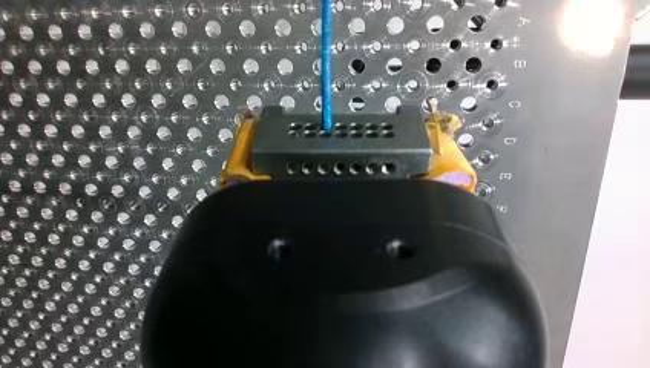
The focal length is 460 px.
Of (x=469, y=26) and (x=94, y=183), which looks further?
(x=94, y=183)

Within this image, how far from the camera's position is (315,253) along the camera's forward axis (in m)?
0.078

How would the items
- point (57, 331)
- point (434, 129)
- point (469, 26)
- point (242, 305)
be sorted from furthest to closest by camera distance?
point (57, 331) > point (469, 26) > point (434, 129) > point (242, 305)

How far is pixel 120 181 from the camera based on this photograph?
30.7cm

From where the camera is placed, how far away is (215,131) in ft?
0.922

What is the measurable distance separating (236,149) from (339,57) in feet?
0.454

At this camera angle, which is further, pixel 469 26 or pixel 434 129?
pixel 469 26

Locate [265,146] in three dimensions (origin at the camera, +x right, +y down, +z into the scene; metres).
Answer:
(-0.015, -0.011, 0.121)

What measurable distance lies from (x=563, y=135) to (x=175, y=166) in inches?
8.99

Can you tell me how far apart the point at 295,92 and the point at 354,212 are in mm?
187

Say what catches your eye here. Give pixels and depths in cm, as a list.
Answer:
- connector [338, 141]: 12.2 cm

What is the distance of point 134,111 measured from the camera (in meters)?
0.286

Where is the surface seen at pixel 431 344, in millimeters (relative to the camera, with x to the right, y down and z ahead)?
(16, 24, 70)

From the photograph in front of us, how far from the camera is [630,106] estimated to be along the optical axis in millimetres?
279

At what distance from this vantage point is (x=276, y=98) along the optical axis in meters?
0.266

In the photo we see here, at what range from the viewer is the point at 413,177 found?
12.3 cm

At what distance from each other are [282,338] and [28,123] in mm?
308

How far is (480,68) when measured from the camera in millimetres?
240
